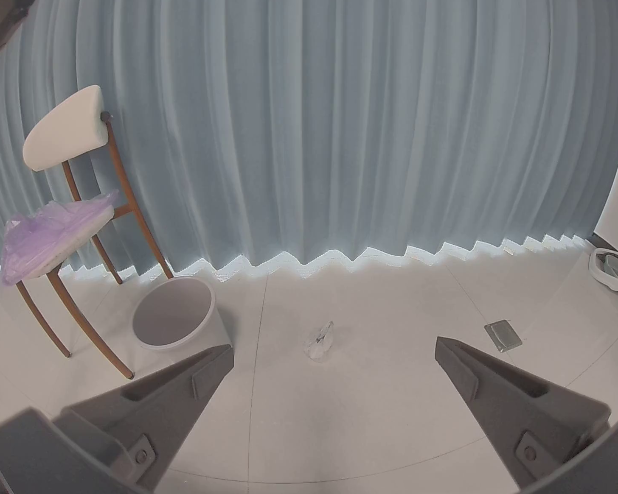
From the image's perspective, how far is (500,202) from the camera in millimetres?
731

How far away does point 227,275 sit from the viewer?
0.899 metres

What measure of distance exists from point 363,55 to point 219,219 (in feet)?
2.433

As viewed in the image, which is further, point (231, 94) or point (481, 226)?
point (481, 226)

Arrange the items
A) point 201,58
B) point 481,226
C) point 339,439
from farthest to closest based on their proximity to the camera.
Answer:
point 481,226 > point 201,58 > point 339,439

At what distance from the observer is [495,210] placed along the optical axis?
2.487 ft

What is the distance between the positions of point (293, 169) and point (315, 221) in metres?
0.219

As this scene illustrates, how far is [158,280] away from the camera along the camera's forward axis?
0.913m

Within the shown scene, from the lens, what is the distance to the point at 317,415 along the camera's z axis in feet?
1.503

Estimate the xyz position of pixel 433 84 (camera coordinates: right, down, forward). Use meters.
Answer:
(0.378, -0.513, 0.516)

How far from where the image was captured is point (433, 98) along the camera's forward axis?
1.788 ft

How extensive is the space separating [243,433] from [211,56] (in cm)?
101.8

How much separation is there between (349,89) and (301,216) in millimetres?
454

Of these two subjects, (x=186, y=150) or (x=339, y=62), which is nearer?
(x=339, y=62)

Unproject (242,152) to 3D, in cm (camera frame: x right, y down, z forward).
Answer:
(-21.6, -29.8, 66.1)

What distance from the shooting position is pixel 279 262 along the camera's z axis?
94.2 centimetres

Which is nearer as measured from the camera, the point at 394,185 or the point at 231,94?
the point at 231,94

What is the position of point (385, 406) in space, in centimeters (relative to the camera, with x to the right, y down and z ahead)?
(17.6, 39.7, 45.1)

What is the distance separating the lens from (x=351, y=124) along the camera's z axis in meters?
0.636

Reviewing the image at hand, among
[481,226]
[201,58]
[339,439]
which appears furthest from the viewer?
[481,226]

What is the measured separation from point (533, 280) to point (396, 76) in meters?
0.990

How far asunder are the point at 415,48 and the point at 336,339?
917 millimetres

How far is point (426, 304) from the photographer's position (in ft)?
2.224
